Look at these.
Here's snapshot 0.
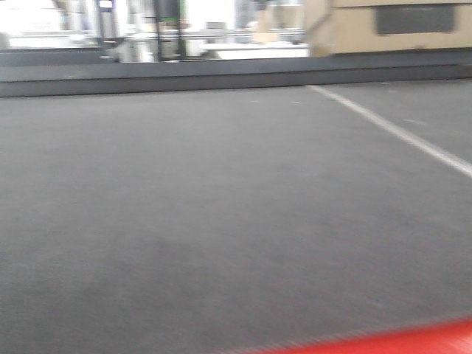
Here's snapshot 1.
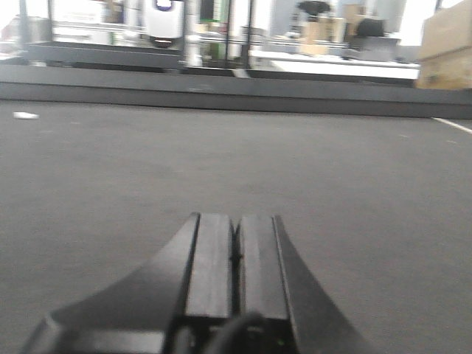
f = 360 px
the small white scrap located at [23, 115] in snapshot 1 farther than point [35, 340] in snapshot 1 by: 799 mm
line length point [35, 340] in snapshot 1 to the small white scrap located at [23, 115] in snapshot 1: 926 mm
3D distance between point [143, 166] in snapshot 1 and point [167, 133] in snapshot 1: 186 mm
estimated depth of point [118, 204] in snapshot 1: 439 mm
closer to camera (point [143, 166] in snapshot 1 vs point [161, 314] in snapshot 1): Point [161, 314] in snapshot 1
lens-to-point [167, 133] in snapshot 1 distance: 733 mm
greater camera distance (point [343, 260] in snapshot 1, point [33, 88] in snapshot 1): Point [33, 88] in snapshot 1
